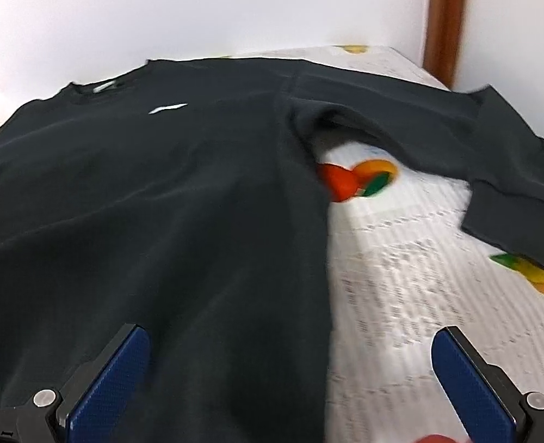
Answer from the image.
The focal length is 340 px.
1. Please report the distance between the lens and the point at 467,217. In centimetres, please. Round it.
24 centimetres
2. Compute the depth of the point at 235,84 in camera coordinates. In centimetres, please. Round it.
42 centimetres
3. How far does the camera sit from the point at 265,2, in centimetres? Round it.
50 centimetres
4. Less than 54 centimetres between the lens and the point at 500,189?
yes
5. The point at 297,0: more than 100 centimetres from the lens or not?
no
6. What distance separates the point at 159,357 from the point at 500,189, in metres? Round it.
0.29 metres
